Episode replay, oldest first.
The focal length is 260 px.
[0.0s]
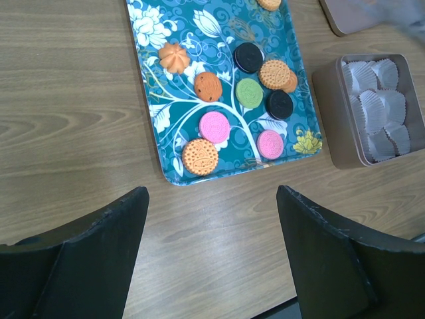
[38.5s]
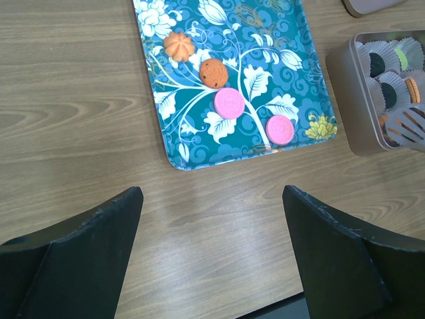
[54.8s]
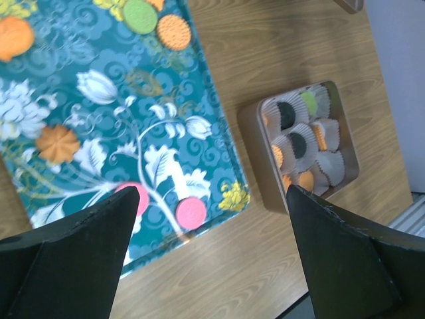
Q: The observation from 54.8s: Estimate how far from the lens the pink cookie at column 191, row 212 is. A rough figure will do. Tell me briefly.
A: Looks like 14 in.
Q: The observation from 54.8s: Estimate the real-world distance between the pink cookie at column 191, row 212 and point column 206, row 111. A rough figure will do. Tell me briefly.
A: Roughly 6 in in a straight line.
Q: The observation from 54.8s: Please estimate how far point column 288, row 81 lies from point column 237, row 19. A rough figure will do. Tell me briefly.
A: My estimate is 5 in.
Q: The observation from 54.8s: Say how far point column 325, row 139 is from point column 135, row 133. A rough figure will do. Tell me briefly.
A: Just about 13 in.
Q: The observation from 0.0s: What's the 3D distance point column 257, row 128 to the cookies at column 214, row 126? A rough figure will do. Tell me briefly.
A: About 3 in apart.
